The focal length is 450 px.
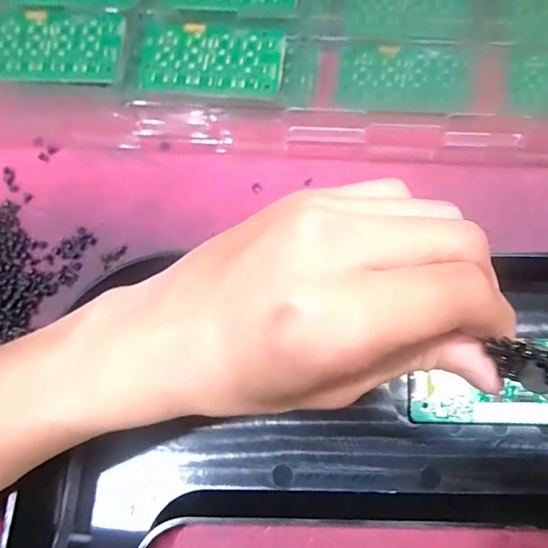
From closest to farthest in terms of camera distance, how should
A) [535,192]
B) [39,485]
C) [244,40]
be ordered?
[39,485], [535,192], [244,40]

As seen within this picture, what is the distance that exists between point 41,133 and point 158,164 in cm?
8.2

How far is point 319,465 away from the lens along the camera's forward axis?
251 millimetres

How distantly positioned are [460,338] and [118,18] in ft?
1.052

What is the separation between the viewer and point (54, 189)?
1.080 ft

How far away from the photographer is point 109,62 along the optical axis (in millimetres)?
326

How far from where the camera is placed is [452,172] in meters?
0.296

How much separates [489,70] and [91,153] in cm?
27.5

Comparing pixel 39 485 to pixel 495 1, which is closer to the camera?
pixel 39 485

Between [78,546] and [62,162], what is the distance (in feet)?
0.784

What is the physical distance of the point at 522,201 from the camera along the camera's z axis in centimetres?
28.1

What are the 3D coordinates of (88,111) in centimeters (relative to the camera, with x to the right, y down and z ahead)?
(-11.9, -10.6, 32.9)

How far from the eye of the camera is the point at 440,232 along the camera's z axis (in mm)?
122

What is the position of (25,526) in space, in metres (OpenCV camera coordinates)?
(-0.116, 0.121, 0.226)

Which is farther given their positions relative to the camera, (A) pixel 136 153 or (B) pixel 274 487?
(A) pixel 136 153

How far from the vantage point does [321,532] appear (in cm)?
23.5

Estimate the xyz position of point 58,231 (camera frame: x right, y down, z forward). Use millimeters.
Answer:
(-135, -26, 315)

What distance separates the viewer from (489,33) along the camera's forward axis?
316mm

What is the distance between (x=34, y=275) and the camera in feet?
1.006

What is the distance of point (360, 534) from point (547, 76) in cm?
31.8

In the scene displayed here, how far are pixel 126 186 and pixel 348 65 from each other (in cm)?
17.4

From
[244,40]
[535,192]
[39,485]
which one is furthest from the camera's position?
[244,40]

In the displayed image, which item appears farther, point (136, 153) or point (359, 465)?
point (136, 153)
